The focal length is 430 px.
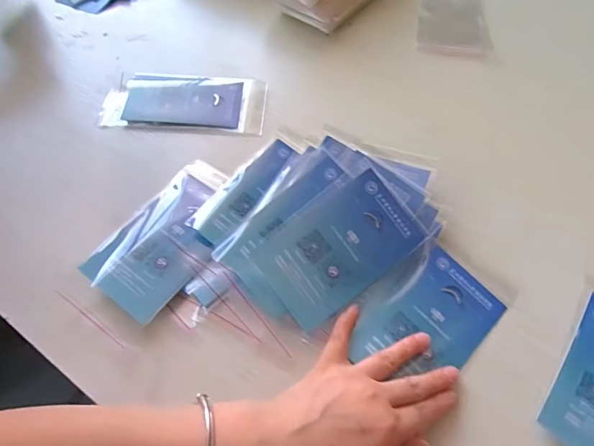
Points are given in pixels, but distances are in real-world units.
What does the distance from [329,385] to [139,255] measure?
0.663 ft

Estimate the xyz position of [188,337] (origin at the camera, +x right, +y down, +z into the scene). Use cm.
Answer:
(-9.0, 9.5, 35.4)

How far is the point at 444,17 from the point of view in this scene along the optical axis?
64.7cm

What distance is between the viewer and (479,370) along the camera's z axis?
342 mm

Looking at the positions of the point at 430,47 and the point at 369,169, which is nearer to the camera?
the point at 369,169

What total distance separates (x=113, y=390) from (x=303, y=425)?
0.507ft

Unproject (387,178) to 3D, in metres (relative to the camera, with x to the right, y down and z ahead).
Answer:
(0.084, -0.041, 0.397)

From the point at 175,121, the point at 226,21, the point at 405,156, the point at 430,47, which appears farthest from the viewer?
the point at 226,21

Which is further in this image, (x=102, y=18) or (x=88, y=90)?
(x=102, y=18)

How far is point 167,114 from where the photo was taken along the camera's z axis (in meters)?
0.513

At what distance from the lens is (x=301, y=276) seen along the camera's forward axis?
13.99 inches

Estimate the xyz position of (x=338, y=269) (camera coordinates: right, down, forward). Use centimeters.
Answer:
(3.5, 3.9, 36.1)

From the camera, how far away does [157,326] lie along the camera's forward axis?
35.8 cm

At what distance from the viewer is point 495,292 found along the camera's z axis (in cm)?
37.9

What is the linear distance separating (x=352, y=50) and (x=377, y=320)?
42.0 cm

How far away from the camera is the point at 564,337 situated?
0.350 metres

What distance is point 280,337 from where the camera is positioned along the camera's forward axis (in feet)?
1.140

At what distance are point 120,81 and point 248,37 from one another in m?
0.220

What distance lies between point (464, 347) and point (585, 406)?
9.1 centimetres

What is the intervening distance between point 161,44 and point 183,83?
0.126 m

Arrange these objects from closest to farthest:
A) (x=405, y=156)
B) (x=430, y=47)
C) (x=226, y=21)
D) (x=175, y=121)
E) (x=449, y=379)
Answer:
(x=449, y=379) → (x=405, y=156) → (x=175, y=121) → (x=430, y=47) → (x=226, y=21)

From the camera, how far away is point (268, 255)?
0.358 meters

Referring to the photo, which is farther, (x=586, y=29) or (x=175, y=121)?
(x=586, y=29)
